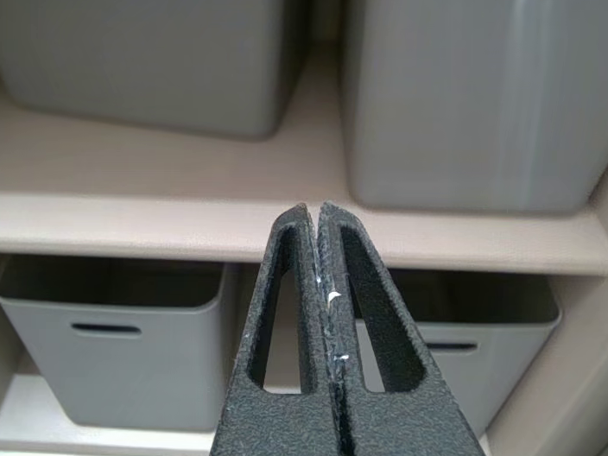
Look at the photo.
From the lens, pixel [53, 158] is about 58.9 centimeters away.
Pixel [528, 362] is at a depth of 67.2 centimeters.
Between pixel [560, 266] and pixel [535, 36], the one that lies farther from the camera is pixel [560, 266].
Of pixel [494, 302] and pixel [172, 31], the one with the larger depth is pixel [494, 302].
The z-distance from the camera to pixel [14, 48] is 58.6 centimeters.
